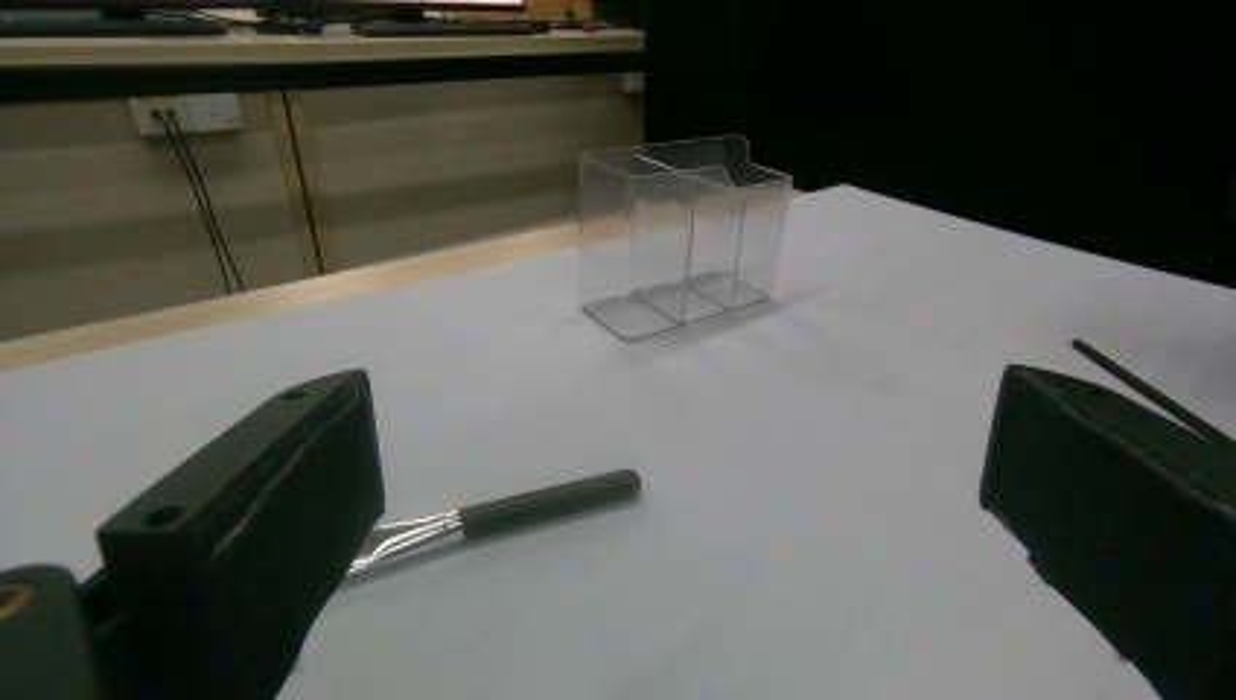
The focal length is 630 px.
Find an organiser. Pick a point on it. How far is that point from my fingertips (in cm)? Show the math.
Where the fingertips would meet: pixel (672, 392), depth ~ 11.4 cm
Organiser: pixel (683, 205), depth ~ 35.6 cm
Ahead = object depth - fingertip depth = 35.6 - 11.4 = 24.2 cm
Right of the fingertips ~ 2.7 cm
Down from the fingertips ~ -8.9 cm
Total distance = sqrt(ahead**2 + right**2 + down**2) = sqrt(24.2**2 + 2.7**2 + (-8.9)**2) = 25.9 cm
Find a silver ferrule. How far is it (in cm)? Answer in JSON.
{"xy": [406, 538], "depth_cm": 23.8}
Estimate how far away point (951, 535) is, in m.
0.254
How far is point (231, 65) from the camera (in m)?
0.893
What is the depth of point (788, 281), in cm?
47.0
